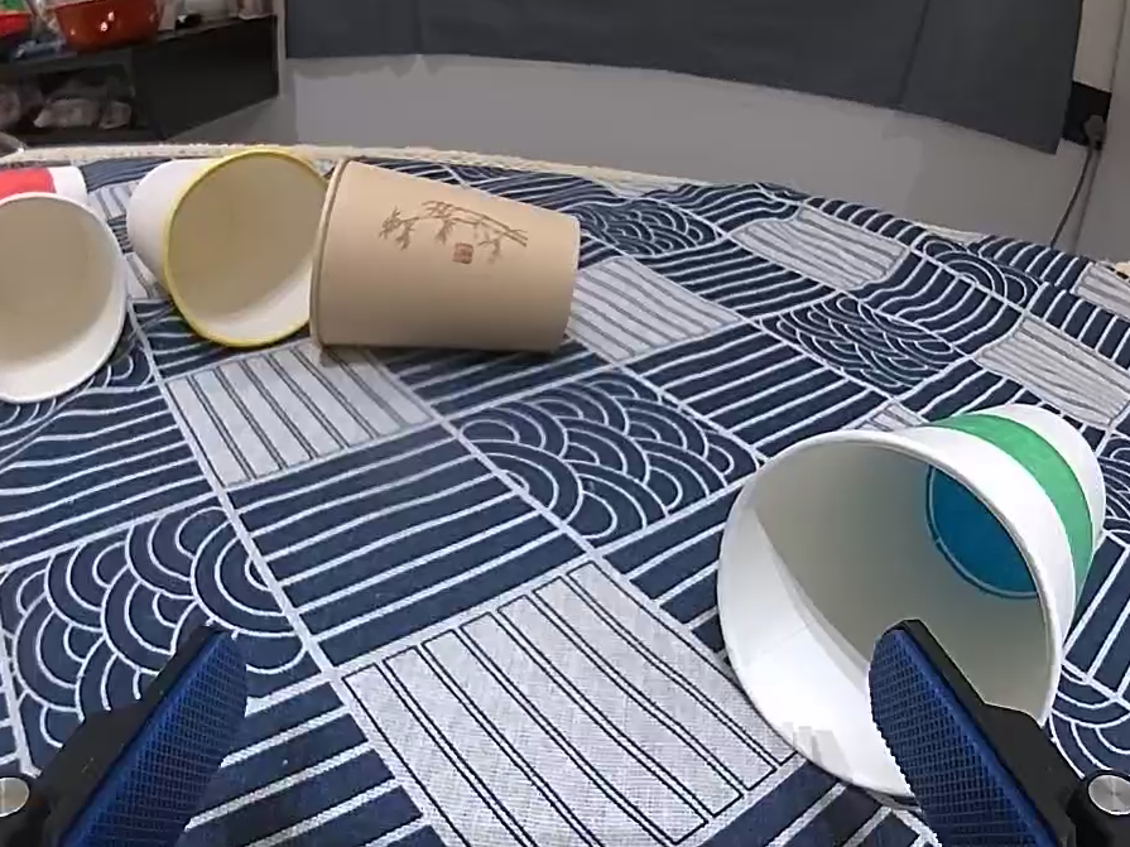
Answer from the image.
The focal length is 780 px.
For the brown cup at (421, 260), the width is 6 cm.
In camera coordinates, the yellow-rimmed cup at (231, 226) has a depth of 26 cm.
The longest measurement of the brown cup at (421, 260) is around 8 cm.
The yellow-rimmed cup at (231, 226) and the brown cup at (421, 260) are 8 cm apart.
